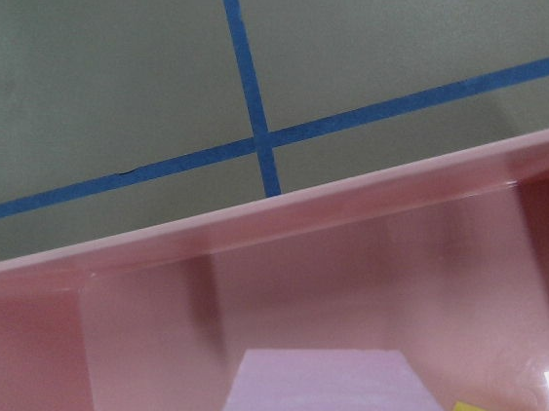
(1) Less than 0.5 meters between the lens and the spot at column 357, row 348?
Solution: yes
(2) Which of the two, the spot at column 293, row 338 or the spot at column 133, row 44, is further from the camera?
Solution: the spot at column 133, row 44
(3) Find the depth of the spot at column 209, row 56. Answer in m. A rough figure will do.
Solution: approximately 0.30 meters
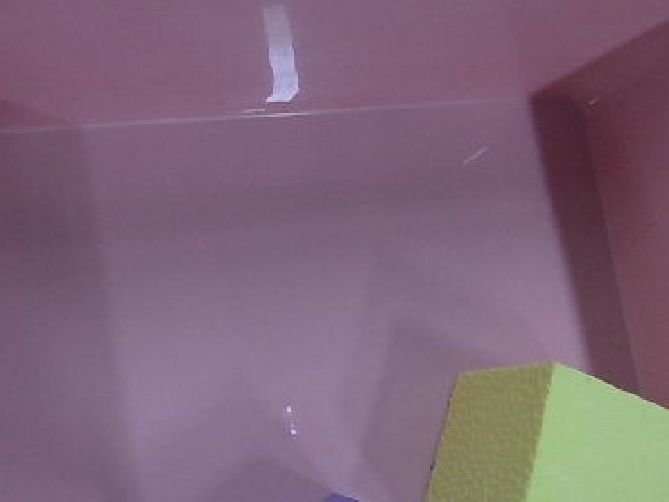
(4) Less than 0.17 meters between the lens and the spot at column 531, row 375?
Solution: no
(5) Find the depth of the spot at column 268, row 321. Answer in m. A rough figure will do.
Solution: approximately 0.29 meters
